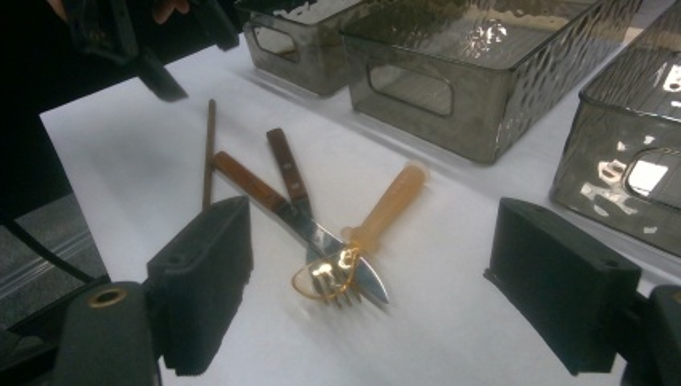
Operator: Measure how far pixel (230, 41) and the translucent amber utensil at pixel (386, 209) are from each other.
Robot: I get 21.6 centimeters.
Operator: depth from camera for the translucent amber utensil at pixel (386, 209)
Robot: Looks like 23.1 centimeters.
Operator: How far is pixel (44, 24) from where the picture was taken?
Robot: I'd say 97.5 centimeters.
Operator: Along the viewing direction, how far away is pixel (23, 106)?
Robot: I'd say 106.5 centimeters.
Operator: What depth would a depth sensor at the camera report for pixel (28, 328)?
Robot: Looks like 37.0 centimeters.
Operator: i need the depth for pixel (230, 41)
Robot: Roughly 31.7 centimeters from the viewpoint.
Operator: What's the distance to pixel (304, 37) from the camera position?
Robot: I'd estimate 33.5 centimeters.
